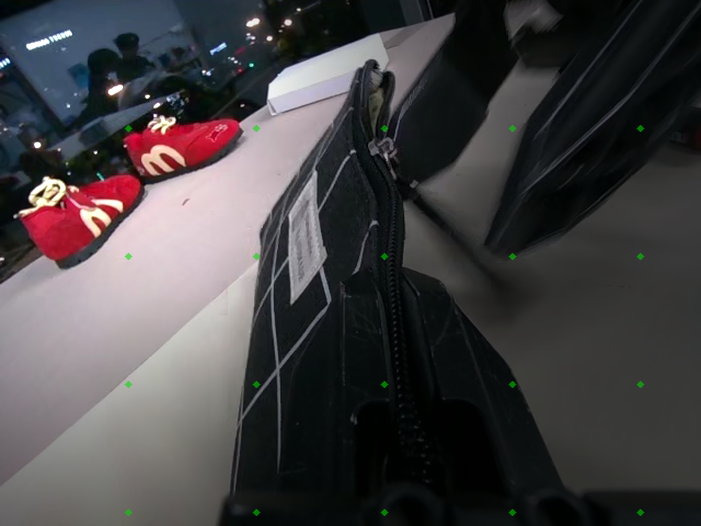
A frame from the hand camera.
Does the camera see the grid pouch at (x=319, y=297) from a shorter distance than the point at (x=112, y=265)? yes
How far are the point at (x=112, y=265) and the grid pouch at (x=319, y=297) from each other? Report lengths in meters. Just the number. 0.385
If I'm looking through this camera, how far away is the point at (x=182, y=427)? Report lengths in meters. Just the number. 0.209
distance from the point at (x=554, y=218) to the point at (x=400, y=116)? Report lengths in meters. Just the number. 0.072
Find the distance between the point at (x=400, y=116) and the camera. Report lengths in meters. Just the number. 0.150
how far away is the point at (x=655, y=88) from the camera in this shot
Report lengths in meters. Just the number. 0.086
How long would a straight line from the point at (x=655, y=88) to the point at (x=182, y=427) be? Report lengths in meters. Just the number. 0.222
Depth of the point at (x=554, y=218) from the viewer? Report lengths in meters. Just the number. 0.098
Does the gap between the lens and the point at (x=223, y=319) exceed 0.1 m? yes
